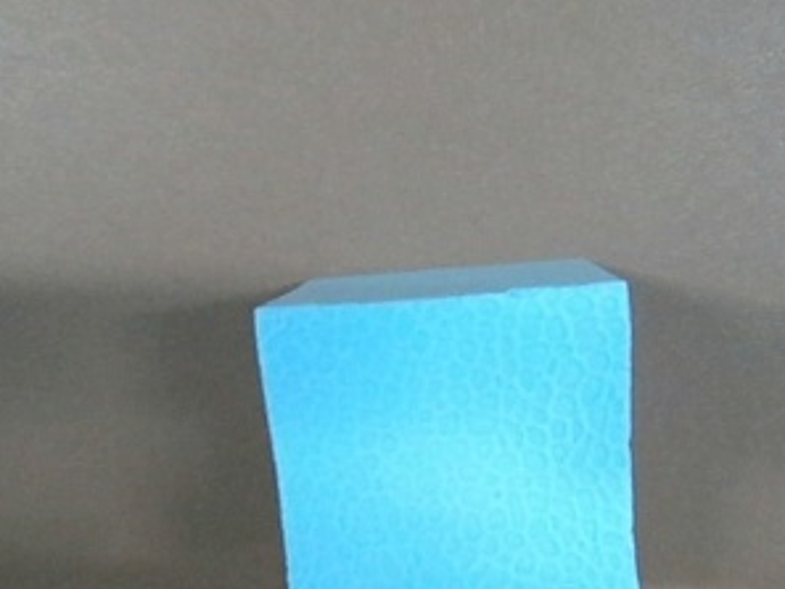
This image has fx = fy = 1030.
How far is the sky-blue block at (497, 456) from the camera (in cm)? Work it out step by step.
Physical size ≈ 5.5 cm
Opposite edges: (275, 465), (629, 452)
Size in the image = sqrt((629 - 275)^2 + (465 - 452)^2) = 354 px
Distance = focal length * physical size / size in the image = 1030 * 5.5 / 354 = 16.0 cm
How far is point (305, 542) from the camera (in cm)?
16.1
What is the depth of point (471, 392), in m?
0.157
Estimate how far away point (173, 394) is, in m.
0.224
